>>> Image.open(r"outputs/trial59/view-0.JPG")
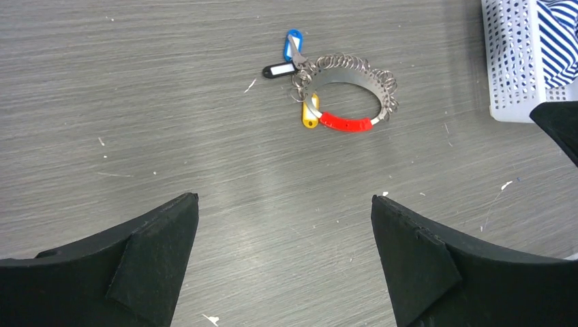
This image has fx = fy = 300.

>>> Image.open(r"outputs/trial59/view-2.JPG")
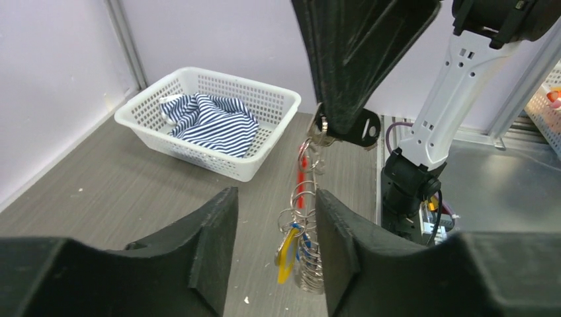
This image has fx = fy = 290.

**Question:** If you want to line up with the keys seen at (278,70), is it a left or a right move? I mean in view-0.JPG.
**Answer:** Left.

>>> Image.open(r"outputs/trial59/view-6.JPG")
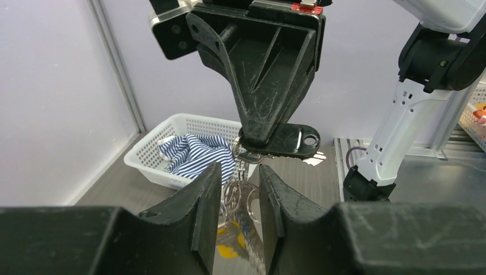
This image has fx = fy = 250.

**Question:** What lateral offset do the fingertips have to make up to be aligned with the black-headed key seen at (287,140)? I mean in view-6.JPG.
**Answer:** Right 1.1 inches.

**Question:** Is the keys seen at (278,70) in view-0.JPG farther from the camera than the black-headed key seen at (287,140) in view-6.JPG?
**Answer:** Yep.

